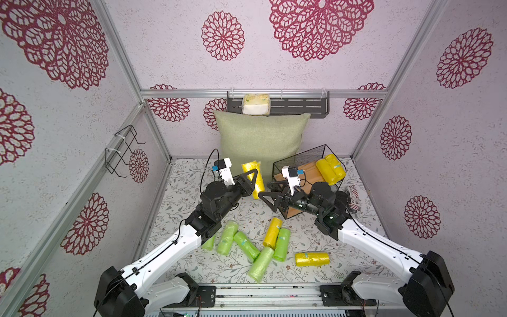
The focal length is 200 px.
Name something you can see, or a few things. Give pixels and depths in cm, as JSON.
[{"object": "yellow roll upright", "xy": [274, 225], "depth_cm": 90.9}, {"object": "yellow roll", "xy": [305, 259], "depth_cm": 80.9}, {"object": "green roll front", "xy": [259, 267], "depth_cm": 79.5}, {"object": "green roll middle diagonal", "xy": [244, 243], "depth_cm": 84.4}, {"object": "white yellow sponge pack", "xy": [253, 104], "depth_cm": 92.1}, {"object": "green roll", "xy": [282, 239], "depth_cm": 86.3}]
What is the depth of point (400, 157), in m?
0.906
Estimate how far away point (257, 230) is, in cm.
93.2
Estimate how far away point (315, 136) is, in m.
1.177
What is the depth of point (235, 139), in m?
0.889
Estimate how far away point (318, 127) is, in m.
1.131
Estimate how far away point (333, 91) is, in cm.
93.6
